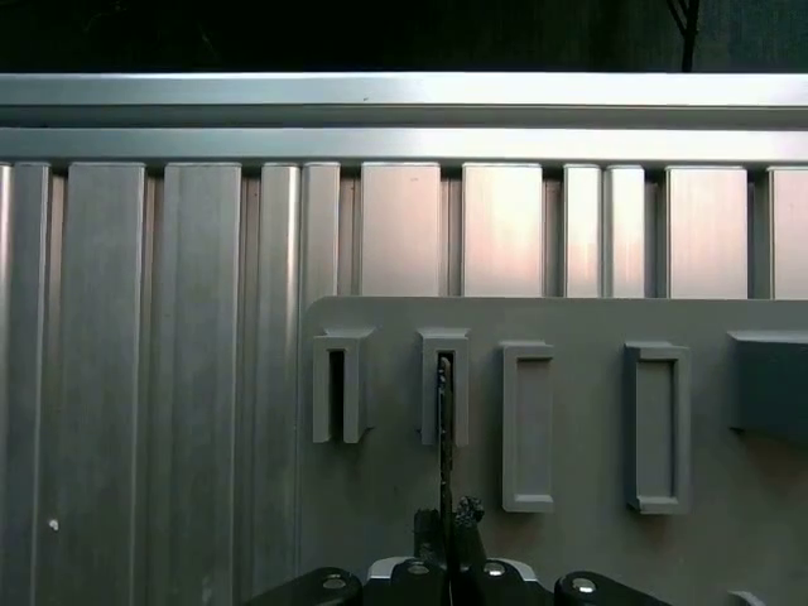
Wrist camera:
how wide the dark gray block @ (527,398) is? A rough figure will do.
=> It's about 0.02 meters across.
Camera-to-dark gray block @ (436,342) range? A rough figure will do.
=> Its depth is about 0.17 meters.
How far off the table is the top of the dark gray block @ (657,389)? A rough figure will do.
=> It reaches 0.02 meters.
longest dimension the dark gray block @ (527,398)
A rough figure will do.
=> Approximately 0.06 meters.
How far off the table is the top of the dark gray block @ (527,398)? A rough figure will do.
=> It reaches 0.02 meters.
